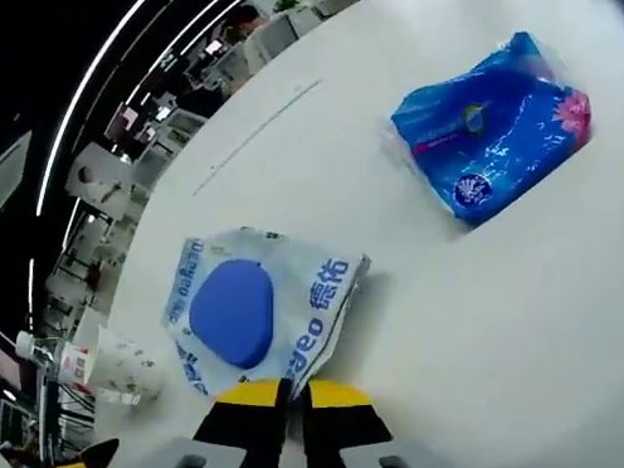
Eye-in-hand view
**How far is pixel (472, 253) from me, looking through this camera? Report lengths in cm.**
Pixel (472, 253) sits about 10.8 centimeters away.

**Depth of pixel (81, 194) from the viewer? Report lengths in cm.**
About 373.0 centimeters from the camera.

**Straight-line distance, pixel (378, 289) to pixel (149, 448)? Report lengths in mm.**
I'd say 290 millimeters.

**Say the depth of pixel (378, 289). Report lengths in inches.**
That's 5.1 inches.

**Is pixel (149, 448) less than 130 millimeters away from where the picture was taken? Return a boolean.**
false

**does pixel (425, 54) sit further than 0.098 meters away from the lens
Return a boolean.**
true

